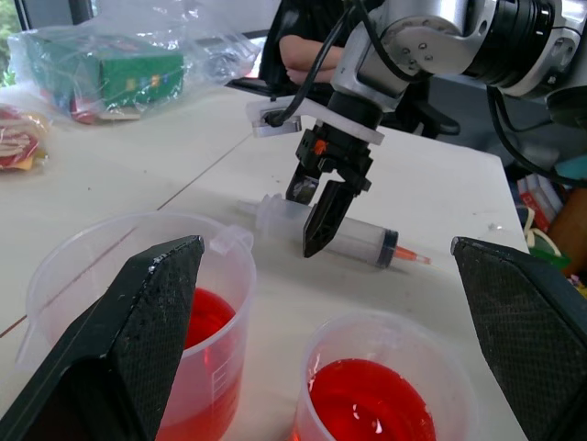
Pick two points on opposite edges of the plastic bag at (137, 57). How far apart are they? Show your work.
Real span: about 32.9 cm
Opposite edges: (33, 90), (231, 28)
Apparent span = sqrt((231 - 33)^2 + (90 - 28)^2) = 207 px
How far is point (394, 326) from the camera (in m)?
0.188
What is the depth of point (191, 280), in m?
0.092
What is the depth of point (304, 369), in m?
0.160
